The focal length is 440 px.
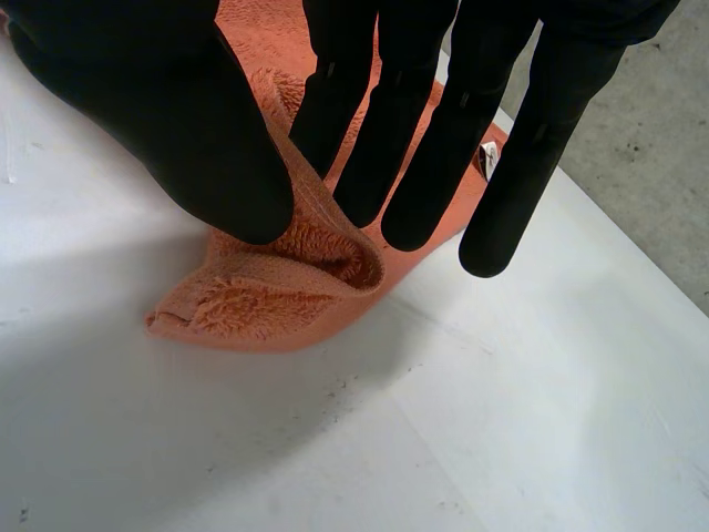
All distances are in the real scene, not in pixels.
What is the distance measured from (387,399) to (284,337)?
0.044m

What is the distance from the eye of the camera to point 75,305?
0.115m

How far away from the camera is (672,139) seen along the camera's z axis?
520 mm

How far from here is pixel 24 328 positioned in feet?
0.345

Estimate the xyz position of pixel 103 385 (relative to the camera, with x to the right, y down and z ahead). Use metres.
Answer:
(-0.061, 0.030, 0.107)

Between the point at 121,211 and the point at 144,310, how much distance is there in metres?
0.037

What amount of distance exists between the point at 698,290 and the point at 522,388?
485 millimetres

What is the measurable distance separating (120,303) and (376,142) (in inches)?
3.45

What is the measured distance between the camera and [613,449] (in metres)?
0.209

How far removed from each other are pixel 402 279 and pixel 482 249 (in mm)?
79

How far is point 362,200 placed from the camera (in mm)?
137

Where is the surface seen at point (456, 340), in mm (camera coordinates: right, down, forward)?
(47, 35, 195)

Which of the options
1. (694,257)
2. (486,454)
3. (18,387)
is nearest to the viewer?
(18,387)

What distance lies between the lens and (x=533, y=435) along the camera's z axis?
7.20 inches

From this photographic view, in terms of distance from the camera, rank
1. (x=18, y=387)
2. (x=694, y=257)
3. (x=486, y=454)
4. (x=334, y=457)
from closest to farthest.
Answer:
(x=18, y=387)
(x=334, y=457)
(x=486, y=454)
(x=694, y=257)

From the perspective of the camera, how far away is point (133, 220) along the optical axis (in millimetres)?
140

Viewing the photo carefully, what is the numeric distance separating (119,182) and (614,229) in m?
0.570

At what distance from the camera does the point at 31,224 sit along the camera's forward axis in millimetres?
121

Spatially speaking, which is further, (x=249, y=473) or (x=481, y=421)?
(x=481, y=421)

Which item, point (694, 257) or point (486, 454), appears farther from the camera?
point (694, 257)

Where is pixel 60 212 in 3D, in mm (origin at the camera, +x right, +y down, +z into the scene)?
(-86, -15, 129)

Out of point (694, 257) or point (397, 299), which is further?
point (694, 257)

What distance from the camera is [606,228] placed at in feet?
1.708
